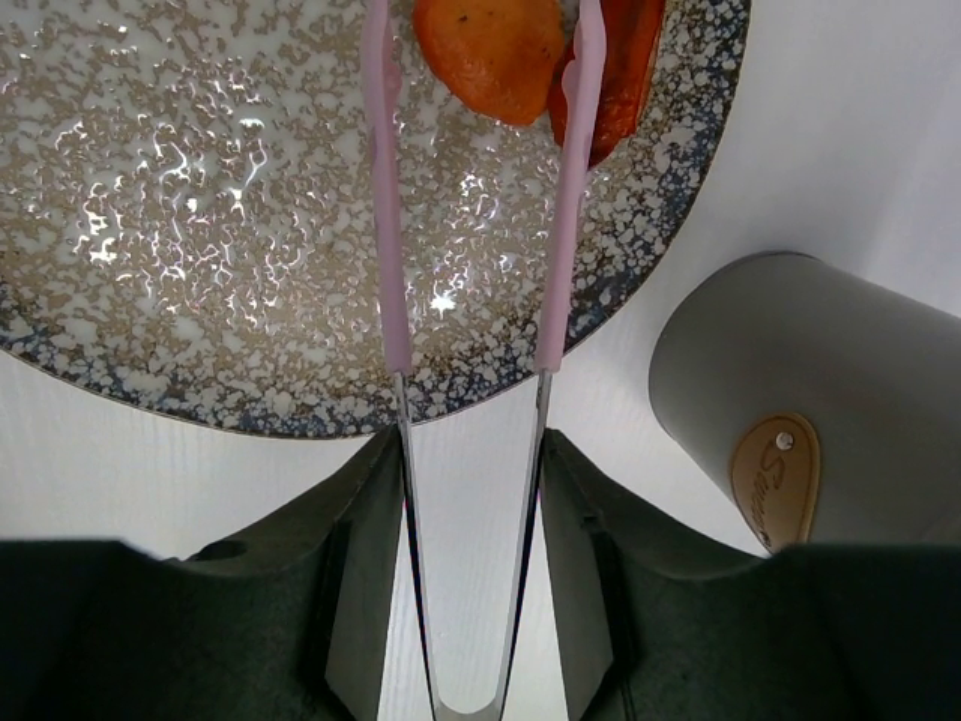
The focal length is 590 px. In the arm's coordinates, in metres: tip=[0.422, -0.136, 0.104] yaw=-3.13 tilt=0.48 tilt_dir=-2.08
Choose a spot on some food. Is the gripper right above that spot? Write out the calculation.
Food: pixel (496, 51)
Going straight down, the gripper lands at: (422, 323)
Offset right in the picture ≈ 0.020 m
Offset up in the picture ≈ 0.091 m
Picture right, in the arm's axes = (cos(yaw), sin(yaw)) = (cos(-3.13), sin(-3.13)) = (-1.000, -0.012)
Picture up, in the arm's axes = (-sin(yaw), cos(yaw)) = (0.012, -1.000)
Move = offset right * picture right + offset up * picture up = 0.020 * (-1.000, -0.012) + 0.091 * (0.012, -1.000) = (-0.019, -0.091) m
Goal = tip + move = (0.422, -0.136) + (-0.019, -0.091) = (0.403, -0.227) m
Distance to move = sqrt((-0.019)^2 + (-0.091)^2) = 0.093 m
Lined up (within 0.02 m)? 0.093 >= 0.02, so no
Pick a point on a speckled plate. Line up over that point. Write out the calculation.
Speckled plate: pixel (188, 271)
Going straight down, the gripper lands at: (422, 323)
Offset right in the picture ≈ -0.079 m
Offset up in the picture ≈ 0.025 m
Picture right, in the arm's axes = (cos(yaw), sin(yaw)) = (cos(-3.13), sin(-3.13)) = (-1.000, -0.012)
Picture up, in the arm's axes = (-sin(yaw), cos(yaw)) = (0.012, -1.000)
Move = offset right * picture right + offset up * picture up = -0.079 * (-1.000, -0.012) + 0.025 * (0.012, -1.000) = (0.079, -0.024) m
Goal = tip + move = (0.422, -0.136) + (0.079, -0.024) = (0.501, -0.160) m
Distance to move = sqrt(0.079^2 + (-0.024)^2) = 0.083 m
Lined up before the move (within 0.02 m)? 0.083 >= 0.02, so no
